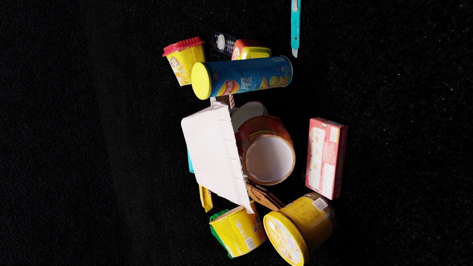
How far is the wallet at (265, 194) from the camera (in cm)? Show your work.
Edges: (245, 182), (284, 206)
True size ≈ 11.4 cm
Apparent size = √((284 − 245)² + (206 − 182)²) = 46 px
Focal length ≈ 340 px
Depth = focal length × true size ÷ apparent size = 340 × 11.4 ÷ 46 = 84.3 cm
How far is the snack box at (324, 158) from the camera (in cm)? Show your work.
Edges: (329, 120), (321, 195)
True size ≈ 15.0 cm
Apparent size = √((329 − 321)² + (195 − 120)²) = 75 px
Depth = focal length × true size ÷ apparent size = 340 × 15.0 ÷ 75 = 68.0 cm
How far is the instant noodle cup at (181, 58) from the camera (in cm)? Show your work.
Edges: (167, 45), (190, 84)
True size ≈ 13.5 cm
Apparent size = √((190 − 167)² + (84 − 45)²) = 45 px
Depth = focal length × true size ÷ apparent size = 340 × 13.5 ÷ 45 = 102.0 cm
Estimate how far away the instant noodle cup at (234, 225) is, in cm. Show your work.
Edges: (213, 234), (259, 217)
True size ≈ 13.5 cm
Apparent size = √((259 − 213)² + (234 − 217)²) = 49 px
Depth = focal length × true size ÷ apparent size = 340 × 13.5 ÷ 49 = 93.7 cm
